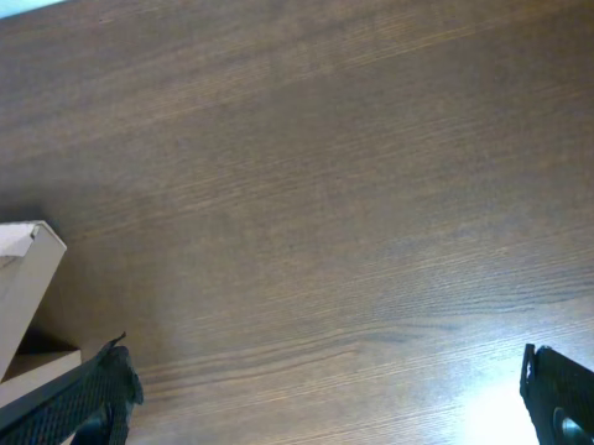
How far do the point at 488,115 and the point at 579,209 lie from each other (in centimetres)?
12.8

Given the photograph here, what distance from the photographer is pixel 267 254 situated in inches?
15.93

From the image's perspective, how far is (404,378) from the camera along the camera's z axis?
1.261 ft

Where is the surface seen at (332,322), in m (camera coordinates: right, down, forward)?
(0.036, 0.098, 0.395)

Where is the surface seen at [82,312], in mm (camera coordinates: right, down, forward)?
(-217, 91, 428)

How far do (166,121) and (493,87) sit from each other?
0.330 meters

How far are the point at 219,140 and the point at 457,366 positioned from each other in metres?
0.325

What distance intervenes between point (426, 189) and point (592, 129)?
0.173 meters

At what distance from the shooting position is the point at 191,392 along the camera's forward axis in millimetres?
412

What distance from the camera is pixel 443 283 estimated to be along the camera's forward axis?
0.381m

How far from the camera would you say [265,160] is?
407 millimetres

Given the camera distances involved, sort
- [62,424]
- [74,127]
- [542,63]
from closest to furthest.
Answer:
[62,424] → [542,63] → [74,127]

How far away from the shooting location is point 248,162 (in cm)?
40.9

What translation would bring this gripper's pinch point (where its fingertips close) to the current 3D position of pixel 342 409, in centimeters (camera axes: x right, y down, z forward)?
(3.7, 15.0, 29.7)

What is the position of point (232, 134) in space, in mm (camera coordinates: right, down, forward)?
(-64, -89, 412)

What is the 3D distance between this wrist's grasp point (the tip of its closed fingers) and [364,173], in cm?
31.6

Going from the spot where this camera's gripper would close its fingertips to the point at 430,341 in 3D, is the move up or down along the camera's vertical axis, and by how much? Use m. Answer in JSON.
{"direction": "down", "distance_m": 0.082}

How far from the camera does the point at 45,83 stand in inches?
17.30

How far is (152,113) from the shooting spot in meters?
0.423

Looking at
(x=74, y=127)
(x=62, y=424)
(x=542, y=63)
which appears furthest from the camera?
(x=74, y=127)

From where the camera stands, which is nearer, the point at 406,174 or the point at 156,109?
the point at 406,174

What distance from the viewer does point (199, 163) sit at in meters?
0.416

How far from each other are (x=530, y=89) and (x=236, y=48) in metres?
0.297

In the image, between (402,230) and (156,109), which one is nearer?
(402,230)

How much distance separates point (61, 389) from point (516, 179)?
40.1 centimetres

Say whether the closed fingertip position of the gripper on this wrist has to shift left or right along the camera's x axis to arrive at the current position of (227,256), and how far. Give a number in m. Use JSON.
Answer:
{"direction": "left", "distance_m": 0.077}

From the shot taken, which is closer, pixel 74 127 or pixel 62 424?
pixel 62 424
